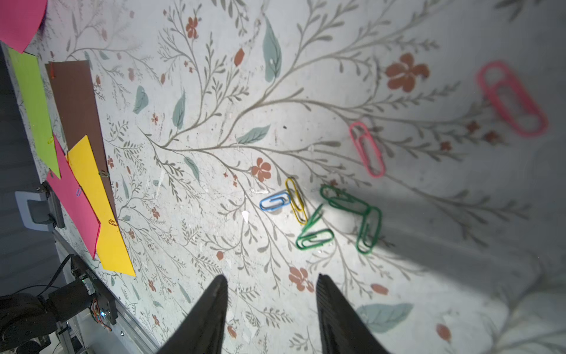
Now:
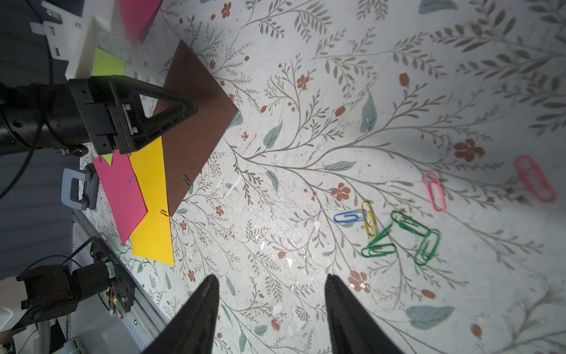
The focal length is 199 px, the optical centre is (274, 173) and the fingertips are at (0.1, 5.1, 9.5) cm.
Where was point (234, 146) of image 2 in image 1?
[148, 134]
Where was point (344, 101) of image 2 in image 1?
[240, 40]
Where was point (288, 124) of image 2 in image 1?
[191, 92]
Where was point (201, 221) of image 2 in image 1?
[144, 226]
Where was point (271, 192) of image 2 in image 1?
[194, 183]
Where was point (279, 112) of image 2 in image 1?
[178, 78]
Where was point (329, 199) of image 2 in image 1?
[251, 182]
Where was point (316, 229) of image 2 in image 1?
[246, 222]
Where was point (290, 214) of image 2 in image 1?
[217, 206]
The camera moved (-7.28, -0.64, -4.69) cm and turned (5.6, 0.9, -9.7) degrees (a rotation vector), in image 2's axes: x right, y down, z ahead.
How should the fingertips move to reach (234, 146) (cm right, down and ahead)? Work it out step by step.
In image 1: (148, 134)
Lens distortion: small
With the camera's turn undone = (148, 134) rotated by (-5.6, -0.9, 9.7) degrees = (153, 133)
Parallax in x = 153 − 234 = -81 px
Pixels from centre = 153 − 274 = -121 px
Depth = (focal length × move right − pixels from centre × move ahead) ÷ parallax = (199 × (-7.28) − (-121) × (-4.69)) ÷ (-81) = (-1448.72 − 567.49) ÷ (-81) = -2016.21 ÷ (-81) = 24.9 cm
Right of the camera ≈ -5.0 cm
Down from the camera ≈ -3.2 cm
Offset = (right, down, depth) − fingertips = (-5.0, -3.2, 24.9) − (0.1, 5.1, 9.5) = (-5.1, -8.3, 15.4) cm
Would the fingertips close on that exact spot? no
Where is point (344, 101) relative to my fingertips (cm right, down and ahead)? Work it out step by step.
In image 1: (240, 40)
Lens distortion: small
With the camera's turn undone = (240, 40) rotated by (-5.6, -0.9, 9.7) degrees = (259, 62)
Parallax in x = 259 − 344 = -85 px
Pixels from centre = 259 − 274 = -15 px
Depth = (focal length × move right − pixels from centre × move ahead) ÷ parallax = (199 × (-7.28) − (-15) × (-4.69)) ÷ (-85) = (-1448.72 − 70.35) ÷ (-85) = -1519.07 ÷ (-85) = 17.9 cm
Right of the camera ≈ 6.3 cm
Down from the camera ≈ -6.1 cm
Offset = (right, down, depth) − fingertips = (6.3, -6.1, 17.9) − (0.1, 5.1, 9.5) = (6.2, -11.2, 8.4) cm
Would the fingertips close on that exact spot? no
